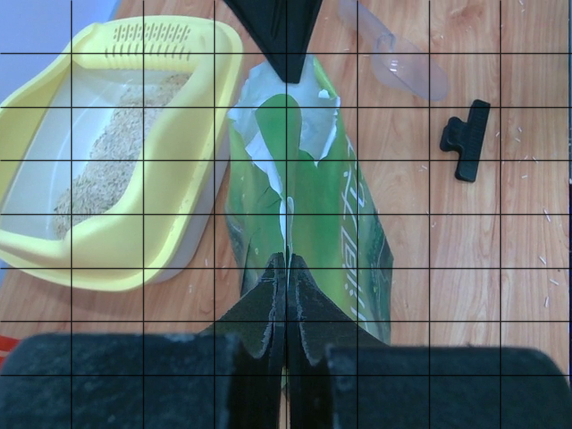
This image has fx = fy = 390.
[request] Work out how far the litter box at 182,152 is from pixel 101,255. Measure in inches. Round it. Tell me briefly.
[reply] I get 5 in.
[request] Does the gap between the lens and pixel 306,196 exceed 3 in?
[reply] Yes
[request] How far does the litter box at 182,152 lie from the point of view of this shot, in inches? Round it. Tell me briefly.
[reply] Estimated at 16 in.
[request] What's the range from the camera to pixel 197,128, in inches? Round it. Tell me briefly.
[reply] Looks like 17 in.
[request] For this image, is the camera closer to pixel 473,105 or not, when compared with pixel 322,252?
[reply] No
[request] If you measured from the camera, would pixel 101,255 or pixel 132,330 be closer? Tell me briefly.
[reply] It looks like pixel 101,255 is nearer.
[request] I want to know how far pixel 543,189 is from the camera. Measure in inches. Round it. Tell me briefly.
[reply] Maybe 16 in.
